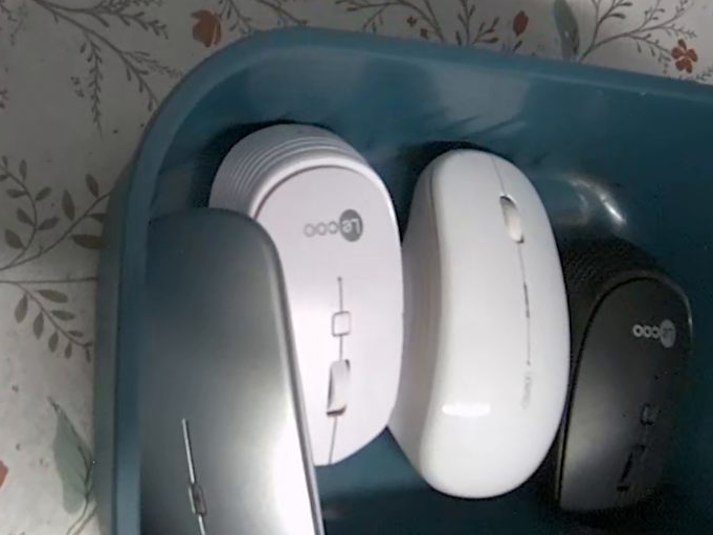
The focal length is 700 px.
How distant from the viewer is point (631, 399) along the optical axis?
28.4cm

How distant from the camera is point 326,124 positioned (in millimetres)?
235

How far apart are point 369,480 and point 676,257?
0.470ft

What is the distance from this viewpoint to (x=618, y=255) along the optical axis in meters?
0.29

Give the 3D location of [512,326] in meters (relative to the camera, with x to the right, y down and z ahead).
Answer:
(0.044, 0.016, 0.249)

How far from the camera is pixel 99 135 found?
0.20m

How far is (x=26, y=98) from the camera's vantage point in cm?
19.1

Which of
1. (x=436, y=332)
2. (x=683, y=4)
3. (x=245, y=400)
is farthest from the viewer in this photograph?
(x=683, y=4)

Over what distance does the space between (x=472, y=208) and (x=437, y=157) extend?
0.02 meters

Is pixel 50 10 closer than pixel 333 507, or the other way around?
pixel 50 10

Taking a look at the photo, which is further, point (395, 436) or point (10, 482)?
point (395, 436)

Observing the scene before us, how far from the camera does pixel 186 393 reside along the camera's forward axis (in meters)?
0.18

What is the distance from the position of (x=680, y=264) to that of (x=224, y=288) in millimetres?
197

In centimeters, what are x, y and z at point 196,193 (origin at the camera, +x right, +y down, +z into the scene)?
(-5.2, -2.2, 22.3)

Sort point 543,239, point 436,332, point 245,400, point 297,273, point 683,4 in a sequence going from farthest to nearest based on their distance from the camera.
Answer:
point 683,4 → point 543,239 → point 436,332 → point 297,273 → point 245,400

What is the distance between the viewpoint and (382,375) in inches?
9.18

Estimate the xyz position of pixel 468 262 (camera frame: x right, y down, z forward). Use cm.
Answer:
(3.1, -0.2, 24.5)

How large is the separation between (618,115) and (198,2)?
0.14m

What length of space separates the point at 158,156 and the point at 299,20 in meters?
0.12

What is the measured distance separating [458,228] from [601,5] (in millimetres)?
142

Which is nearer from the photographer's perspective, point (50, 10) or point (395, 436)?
point (50, 10)

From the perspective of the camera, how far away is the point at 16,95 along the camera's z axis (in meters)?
0.19

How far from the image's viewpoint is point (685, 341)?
30.0 centimetres
